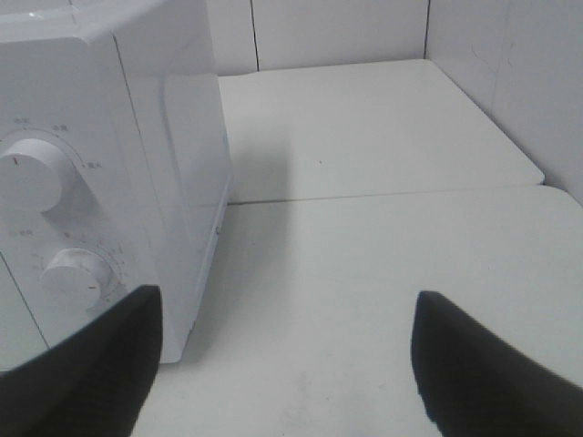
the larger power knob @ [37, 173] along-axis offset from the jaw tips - 13.1 centimeters
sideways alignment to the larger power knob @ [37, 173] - left 13.0 centimeters
